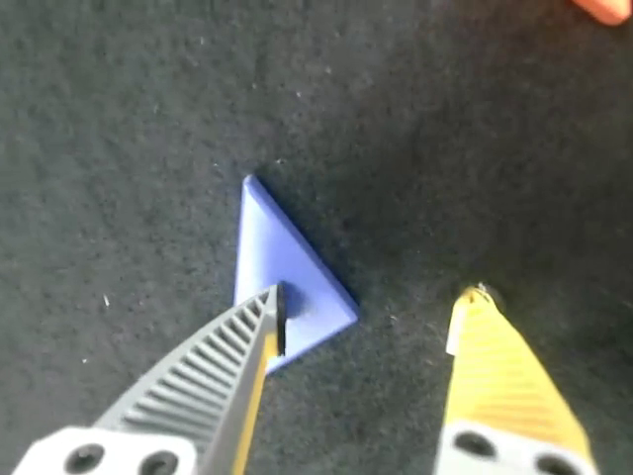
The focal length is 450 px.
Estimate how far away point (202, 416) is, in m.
0.08
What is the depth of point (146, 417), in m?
0.08
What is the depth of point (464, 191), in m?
0.11
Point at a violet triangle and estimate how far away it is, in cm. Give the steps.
Position in the image: (287, 262)
Endpoints: (239, 221), (315, 344)
Size in the image = √((315 - 239)² + (344 - 221)²) = 145 px
True size ≈ 4.0 cm
Depth = focal length × true size / size in the image = 450 × 4.0 / 145 = 12.4 cm
